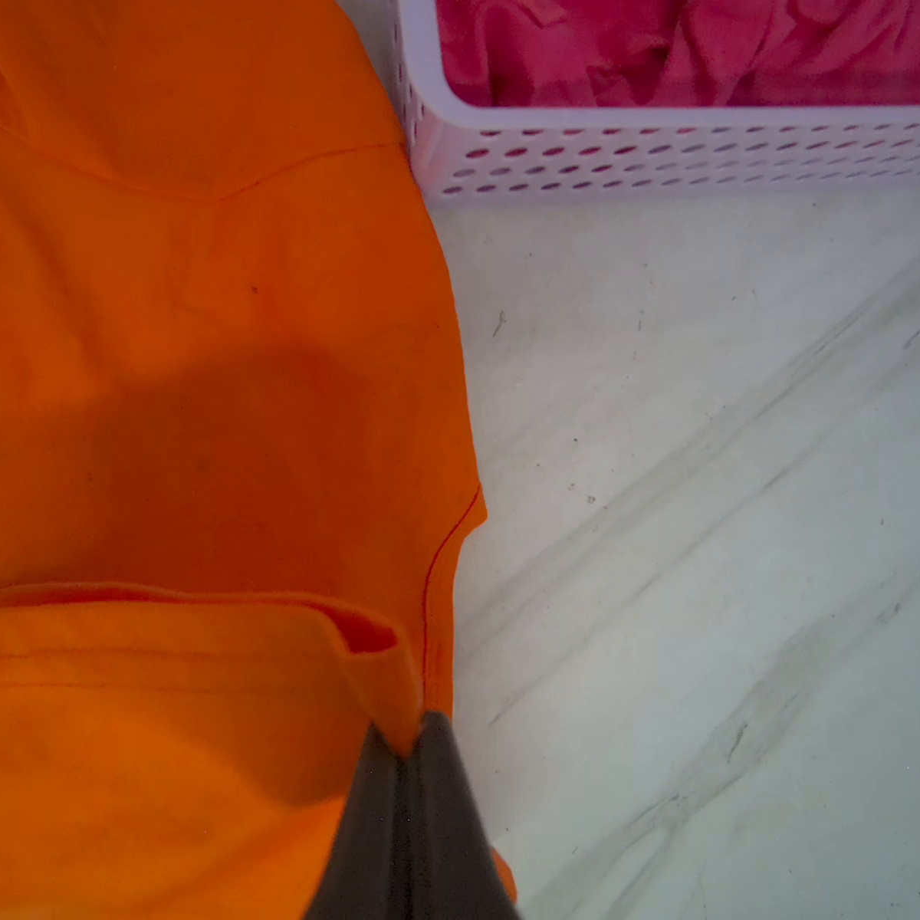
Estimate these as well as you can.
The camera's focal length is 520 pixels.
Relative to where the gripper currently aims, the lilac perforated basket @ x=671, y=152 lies 10 cm right and 10 cm up.
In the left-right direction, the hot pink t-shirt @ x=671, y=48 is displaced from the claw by 11 cm right.
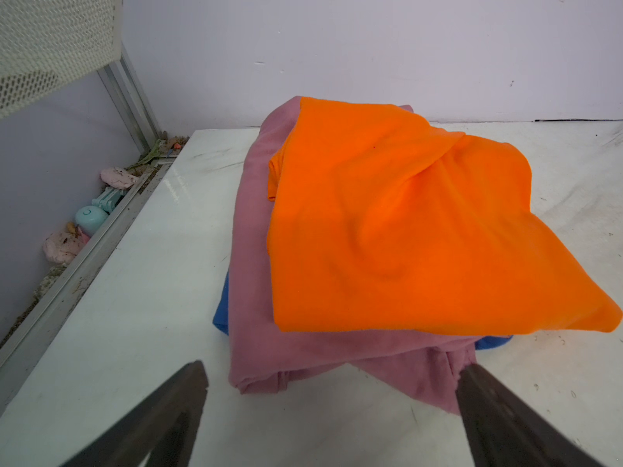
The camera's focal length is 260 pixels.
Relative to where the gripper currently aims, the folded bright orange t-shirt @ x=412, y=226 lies 4 cm right and 3 cm up.
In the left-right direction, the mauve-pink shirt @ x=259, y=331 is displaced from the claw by 4 cm left.
